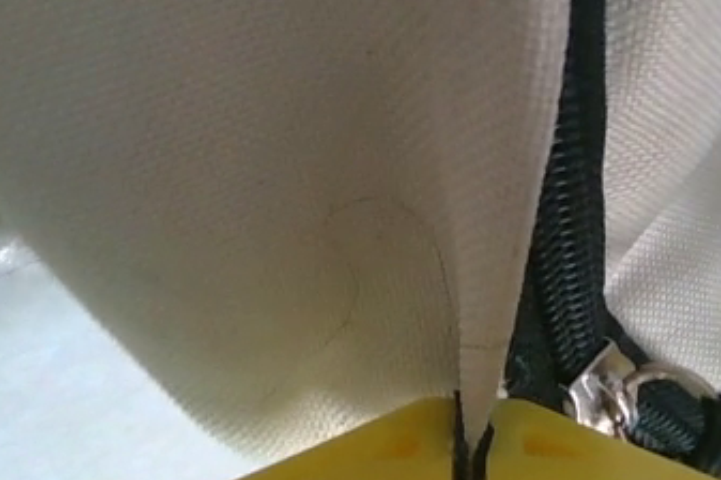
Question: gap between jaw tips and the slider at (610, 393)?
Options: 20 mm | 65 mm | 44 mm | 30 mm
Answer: 20 mm

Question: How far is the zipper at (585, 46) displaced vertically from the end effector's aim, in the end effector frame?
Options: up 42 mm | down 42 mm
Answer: up 42 mm

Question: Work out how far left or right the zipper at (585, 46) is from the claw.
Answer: right 11 mm

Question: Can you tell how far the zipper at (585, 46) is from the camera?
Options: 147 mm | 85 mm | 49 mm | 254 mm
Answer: 85 mm

